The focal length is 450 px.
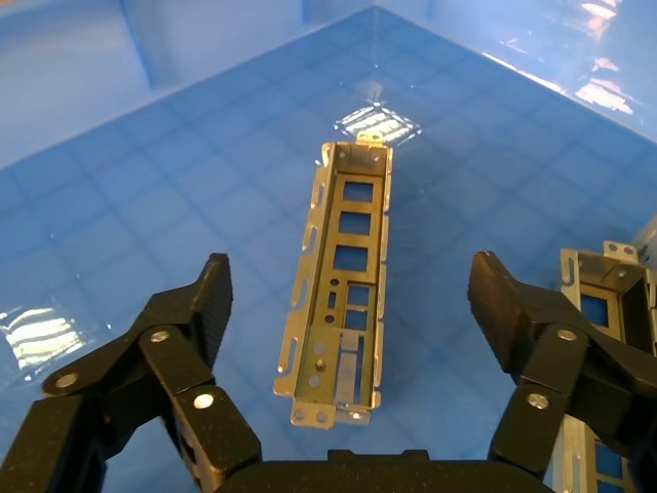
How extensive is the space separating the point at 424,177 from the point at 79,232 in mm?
175

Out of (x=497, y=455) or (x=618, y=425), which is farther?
(x=618, y=425)

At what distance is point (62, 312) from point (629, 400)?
20.1cm

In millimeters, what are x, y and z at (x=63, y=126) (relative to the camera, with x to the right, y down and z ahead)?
(-149, -67, 249)

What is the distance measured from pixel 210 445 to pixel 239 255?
0.133 metres

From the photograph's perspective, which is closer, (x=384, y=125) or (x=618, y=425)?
(x=618, y=425)

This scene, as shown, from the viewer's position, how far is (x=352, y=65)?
301 millimetres

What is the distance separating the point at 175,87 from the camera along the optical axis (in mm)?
280

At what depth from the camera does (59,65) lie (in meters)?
0.231

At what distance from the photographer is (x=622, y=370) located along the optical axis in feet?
0.332

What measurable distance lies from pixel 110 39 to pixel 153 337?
20.2 centimetres

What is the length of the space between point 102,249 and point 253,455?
16.4cm

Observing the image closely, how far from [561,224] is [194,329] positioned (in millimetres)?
181

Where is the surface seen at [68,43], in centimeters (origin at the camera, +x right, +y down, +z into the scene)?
(-13.4, -10.4, 22.8)

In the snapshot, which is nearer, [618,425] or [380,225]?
[618,425]

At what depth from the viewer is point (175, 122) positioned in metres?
0.263

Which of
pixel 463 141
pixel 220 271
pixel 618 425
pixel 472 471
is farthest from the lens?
pixel 463 141

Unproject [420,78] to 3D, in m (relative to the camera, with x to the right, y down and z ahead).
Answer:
(0.060, -0.109, 0.292)

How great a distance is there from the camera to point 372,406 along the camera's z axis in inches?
5.55

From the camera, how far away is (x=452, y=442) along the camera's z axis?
0.515 feet

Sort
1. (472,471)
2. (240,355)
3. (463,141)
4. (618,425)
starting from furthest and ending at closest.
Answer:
(463,141) > (240,355) > (618,425) > (472,471)

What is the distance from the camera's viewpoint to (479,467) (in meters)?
0.071

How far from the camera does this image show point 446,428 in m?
0.159
